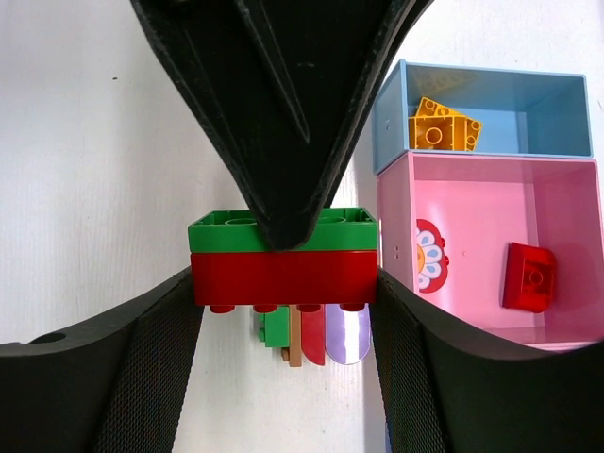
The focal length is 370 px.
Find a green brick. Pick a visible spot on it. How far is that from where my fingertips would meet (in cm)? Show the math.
Where the fingertips would meet: pixel (286, 273), depth ≈ 14.9 cm
Green brick: pixel (274, 334), depth ≈ 29.4 cm
Ahead = object depth - fingertip depth = 29.4 - 14.9 = 14.5 cm
Right of the fingertips ≈ -1.6 cm
Down from the fingertips ≈ 6.5 cm
Distance = √(ahead² + right² + down²) = √(14.5² + (-1.6)² + 6.5²) = 16.0 cm
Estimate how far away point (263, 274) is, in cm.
12.6
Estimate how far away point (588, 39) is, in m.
0.405
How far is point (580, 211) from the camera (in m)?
0.315
